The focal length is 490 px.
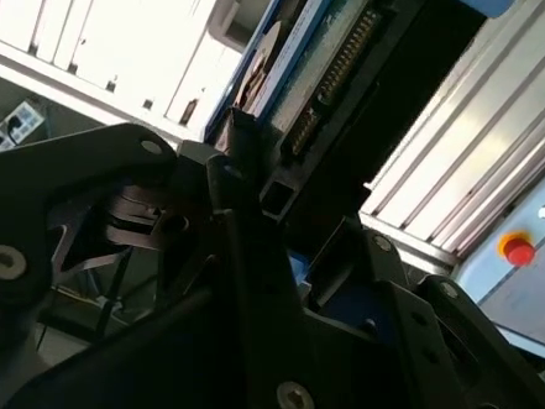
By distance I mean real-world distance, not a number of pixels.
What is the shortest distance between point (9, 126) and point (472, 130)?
1.310m

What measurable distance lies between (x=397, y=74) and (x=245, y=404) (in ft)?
0.266

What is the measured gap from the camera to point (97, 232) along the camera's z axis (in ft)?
0.342

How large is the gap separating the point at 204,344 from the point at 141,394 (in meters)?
0.014

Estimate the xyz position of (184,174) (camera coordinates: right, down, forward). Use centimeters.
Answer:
(-2.0, -0.7, 11.3)

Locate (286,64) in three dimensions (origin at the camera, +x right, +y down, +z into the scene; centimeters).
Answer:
(0.4, -4.4, 15.3)

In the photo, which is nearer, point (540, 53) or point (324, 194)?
point (324, 194)

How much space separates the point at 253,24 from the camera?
441 millimetres

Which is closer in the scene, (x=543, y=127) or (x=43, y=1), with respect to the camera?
(x=43, y=1)

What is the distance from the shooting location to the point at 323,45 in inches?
5.20

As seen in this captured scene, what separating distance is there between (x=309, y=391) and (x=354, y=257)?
5.9 centimetres

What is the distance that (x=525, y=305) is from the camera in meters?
0.608

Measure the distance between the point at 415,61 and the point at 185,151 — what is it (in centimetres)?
5.7

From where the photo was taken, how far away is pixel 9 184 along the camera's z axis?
0.260 feet

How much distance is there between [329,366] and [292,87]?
0.289ft

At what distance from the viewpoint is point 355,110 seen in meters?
0.117

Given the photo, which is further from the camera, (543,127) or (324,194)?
(543,127)

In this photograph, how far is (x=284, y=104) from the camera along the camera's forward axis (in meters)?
0.143

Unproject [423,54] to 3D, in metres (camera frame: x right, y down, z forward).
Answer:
(0.034, -0.034, 0.111)

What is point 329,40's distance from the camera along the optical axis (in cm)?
12.9

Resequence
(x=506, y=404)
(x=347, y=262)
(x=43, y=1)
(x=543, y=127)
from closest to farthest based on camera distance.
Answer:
(x=506, y=404)
(x=347, y=262)
(x=43, y=1)
(x=543, y=127)

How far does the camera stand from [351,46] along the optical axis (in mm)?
116

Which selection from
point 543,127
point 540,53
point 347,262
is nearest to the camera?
point 347,262
